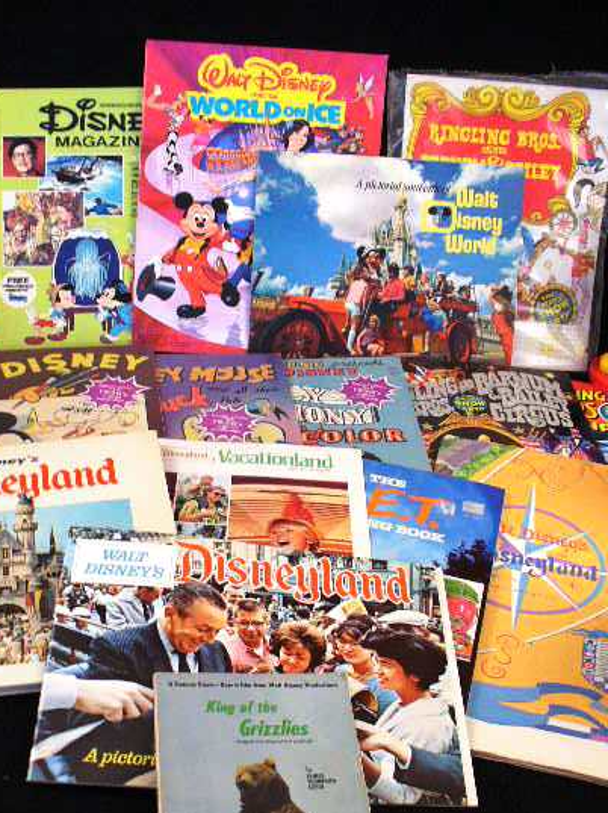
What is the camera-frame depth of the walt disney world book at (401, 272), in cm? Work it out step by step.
Edges: (245, 262), (519, 262)
True size parallel to the image plane ≈ 28.7 cm
Size in pixels = 519 - 245 = 274 px
Focal length ≈ 1030 px
Distance from the camera = focal length · true size / size in pixels = 1030 · 28.7 / 274 = 107.9 cm
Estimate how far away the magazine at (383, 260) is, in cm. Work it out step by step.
Edges: (246, 260), (520, 258)
True size parallel to the image plane ≈ 28.7 cm
Size in pixels = √((520 - 246)² + (260 - 258)²) = 274 px
Distance from the camera = focal length · true size / size in pixels = 1030 · 28.7 / 274 = 107.9 cm
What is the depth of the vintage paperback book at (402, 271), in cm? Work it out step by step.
Edges: (245, 261), (521, 261)
True size parallel to the image plane ≈ 28.9 cm
Size in pixels = 521 - 245 = 276 px
Distance from the camera = focal length · true size / size in pixels = 1030 · 28.9 / 276 = 107.9 cm
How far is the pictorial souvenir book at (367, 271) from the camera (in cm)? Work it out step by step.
Edges: (245, 260), (521, 260)
True size parallel to the image plane ≈ 28.9 cm
Size in pixels = 521 - 245 = 276 px
Distance from the camera = focal length · true size / size in pixels = 1030 · 28.9 / 276 = 107.9 cm
